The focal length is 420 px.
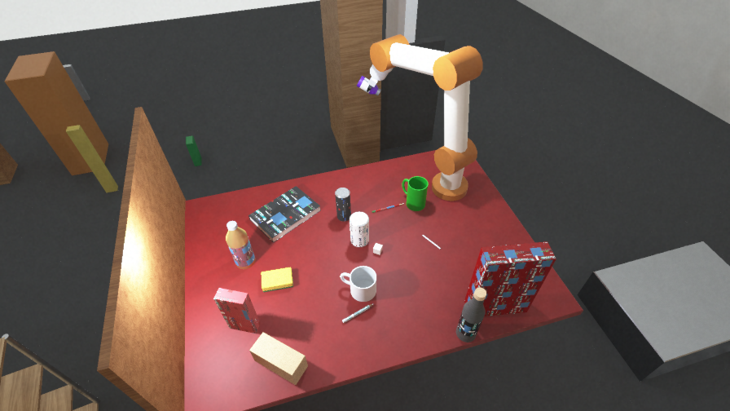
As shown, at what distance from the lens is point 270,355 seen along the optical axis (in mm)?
1148

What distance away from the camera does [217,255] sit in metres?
1.47

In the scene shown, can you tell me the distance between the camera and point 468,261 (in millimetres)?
1440

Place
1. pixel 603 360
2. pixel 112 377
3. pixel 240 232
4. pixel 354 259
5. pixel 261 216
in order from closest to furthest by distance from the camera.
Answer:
pixel 112 377 < pixel 240 232 < pixel 354 259 < pixel 261 216 < pixel 603 360

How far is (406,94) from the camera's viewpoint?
2.87m

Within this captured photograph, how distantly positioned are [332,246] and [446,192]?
1.611 ft

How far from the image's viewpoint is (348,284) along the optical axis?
4.472 feet

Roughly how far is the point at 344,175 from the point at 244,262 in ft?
1.83

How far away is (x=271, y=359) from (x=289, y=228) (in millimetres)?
513

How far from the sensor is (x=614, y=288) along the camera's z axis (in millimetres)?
2071

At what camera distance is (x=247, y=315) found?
1189 mm

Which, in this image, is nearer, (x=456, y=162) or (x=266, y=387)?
(x=266, y=387)

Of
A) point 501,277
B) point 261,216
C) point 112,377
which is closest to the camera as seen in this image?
point 112,377

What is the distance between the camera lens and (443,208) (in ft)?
5.28

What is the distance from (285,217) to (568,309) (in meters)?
1.00

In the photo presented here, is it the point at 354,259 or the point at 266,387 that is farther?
the point at 354,259

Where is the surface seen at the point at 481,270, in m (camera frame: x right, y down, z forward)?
(0.317, 0.177, 1.145)

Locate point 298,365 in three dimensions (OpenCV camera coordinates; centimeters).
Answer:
(-17.9, 43.1, 113.0)

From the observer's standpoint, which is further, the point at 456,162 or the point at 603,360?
the point at 603,360

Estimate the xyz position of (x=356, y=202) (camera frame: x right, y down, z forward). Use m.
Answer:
(-0.033, -0.011, 1.634)

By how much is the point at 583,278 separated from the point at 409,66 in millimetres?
1678

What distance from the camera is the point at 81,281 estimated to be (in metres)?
2.41

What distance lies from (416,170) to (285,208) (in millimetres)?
566
